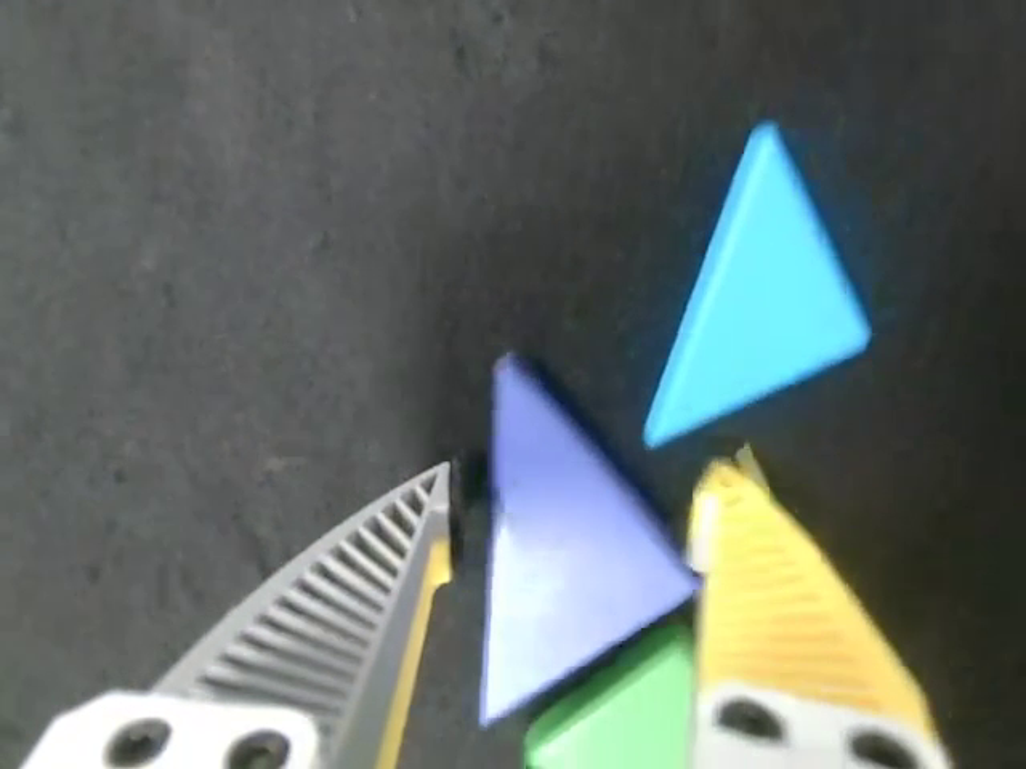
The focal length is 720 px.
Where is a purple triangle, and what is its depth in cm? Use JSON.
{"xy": [585, 569], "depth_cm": 12.8}
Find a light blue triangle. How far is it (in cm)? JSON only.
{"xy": [775, 316], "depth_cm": 11.2}
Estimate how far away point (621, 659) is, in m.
0.134
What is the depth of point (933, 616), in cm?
12.5
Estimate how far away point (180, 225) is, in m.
0.121
